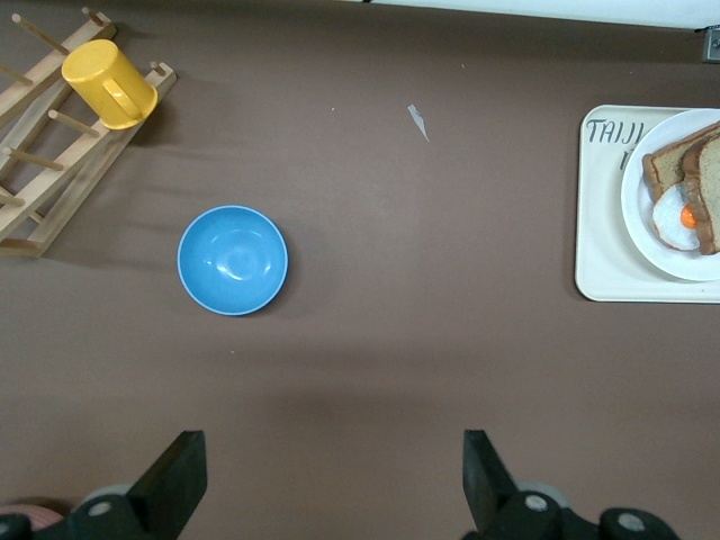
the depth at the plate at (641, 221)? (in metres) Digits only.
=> 0.583
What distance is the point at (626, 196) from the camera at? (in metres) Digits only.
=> 0.572
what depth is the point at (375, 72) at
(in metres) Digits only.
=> 0.581
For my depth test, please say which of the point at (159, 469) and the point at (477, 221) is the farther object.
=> point at (477, 221)
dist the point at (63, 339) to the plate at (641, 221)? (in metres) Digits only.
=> 0.793
